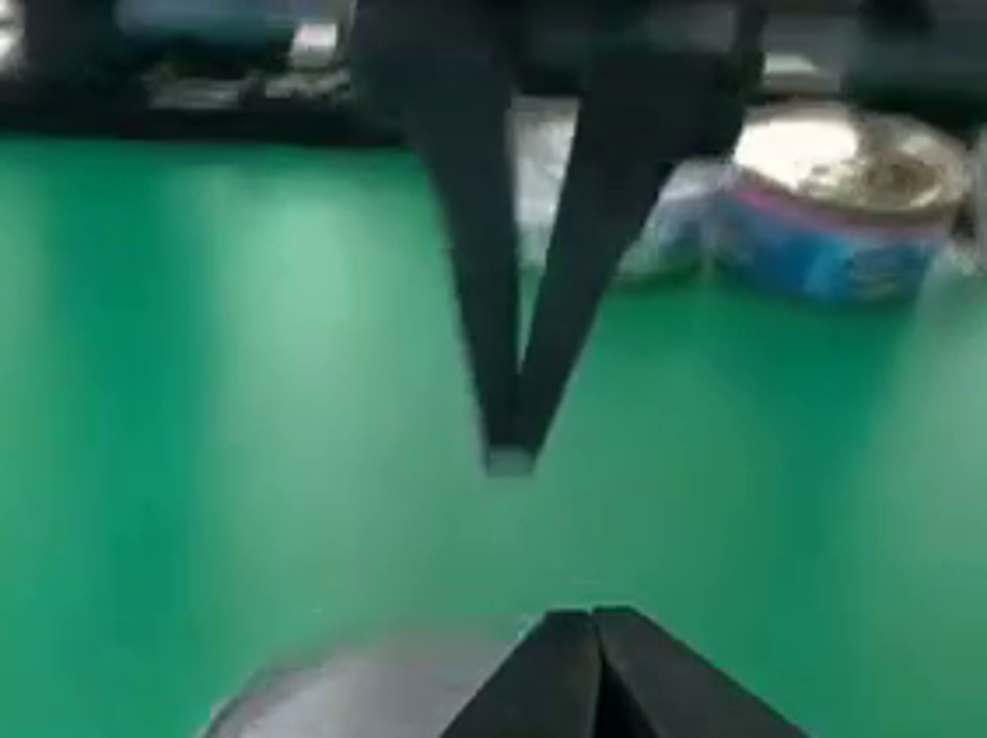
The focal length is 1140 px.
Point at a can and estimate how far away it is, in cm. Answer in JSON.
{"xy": [852, 180], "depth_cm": 40.6}
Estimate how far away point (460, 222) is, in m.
0.204
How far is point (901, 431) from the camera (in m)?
0.356
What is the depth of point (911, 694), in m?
0.266
